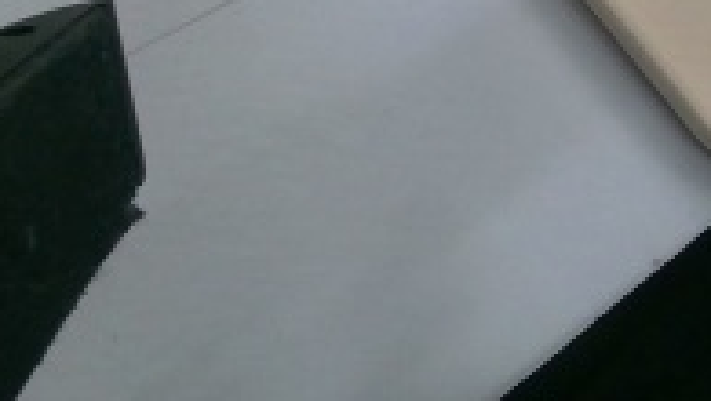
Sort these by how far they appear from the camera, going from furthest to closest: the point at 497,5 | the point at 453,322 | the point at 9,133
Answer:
the point at 497,5
the point at 453,322
the point at 9,133

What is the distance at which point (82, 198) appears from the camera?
3.38 inches

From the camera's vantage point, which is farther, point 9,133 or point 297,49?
point 297,49

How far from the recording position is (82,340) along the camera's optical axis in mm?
162

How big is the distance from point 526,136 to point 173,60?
81mm

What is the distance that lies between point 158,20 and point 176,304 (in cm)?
6.3

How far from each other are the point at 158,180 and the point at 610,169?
0.100 m

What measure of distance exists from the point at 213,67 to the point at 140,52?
0.016m

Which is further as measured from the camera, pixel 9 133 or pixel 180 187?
pixel 180 187

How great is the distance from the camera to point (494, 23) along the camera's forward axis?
18.7cm

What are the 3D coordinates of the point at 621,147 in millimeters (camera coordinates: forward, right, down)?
(182, 63, -12)

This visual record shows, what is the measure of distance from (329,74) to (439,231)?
1.70 inches

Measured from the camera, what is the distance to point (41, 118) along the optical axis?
79 mm

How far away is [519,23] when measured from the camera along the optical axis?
0.617 ft

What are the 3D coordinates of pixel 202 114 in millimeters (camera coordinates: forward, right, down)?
(175, -32, -19)

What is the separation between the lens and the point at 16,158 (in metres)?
0.076

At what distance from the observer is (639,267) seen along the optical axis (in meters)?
0.175

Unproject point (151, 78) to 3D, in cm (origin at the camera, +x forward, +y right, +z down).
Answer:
(17.6, -4.4, -2.7)

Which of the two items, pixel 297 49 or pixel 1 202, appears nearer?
pixel 1 202

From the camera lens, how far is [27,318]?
80 millimetres

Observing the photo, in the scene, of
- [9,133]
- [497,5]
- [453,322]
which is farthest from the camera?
[497,5]

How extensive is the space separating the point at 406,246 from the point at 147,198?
5.4 cm

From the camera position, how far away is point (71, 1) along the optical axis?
18.0cm
